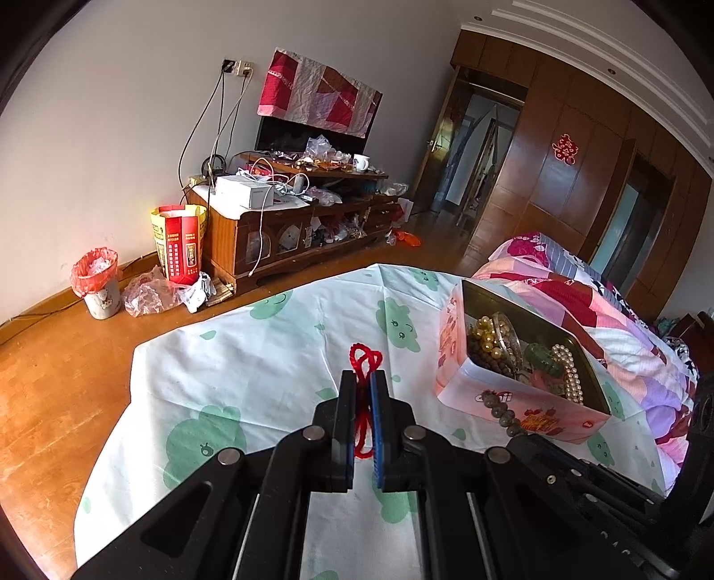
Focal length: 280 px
**Please determine how far apart the surface at x=179, y=301 and the surface at x=434, y=258 are. (Unit: cm)**
197

**How much more depth does the surface at x=472, y=260 have than the surface at x=179, y=301 in cm?**
170

**the depth at the surface at x=383, y=88 in cm?**
162

**Give me the depth of the surface at x=196, y=233. (Unit: cm)**
98

**Tell me the distance from the viewpoint to the surface at x=334, y=260. (Unit: cm)**
165

**What's the camera's distance to the surface at x=434, y=258 in cm?**
229

**the camera and the surface at x=288, y=229 more than 200 cm apart?**
No

**Estimate the real-world distance between the surface at x=383, y=88 and the surface at x=334, y=260. (Unit: cm)**
147

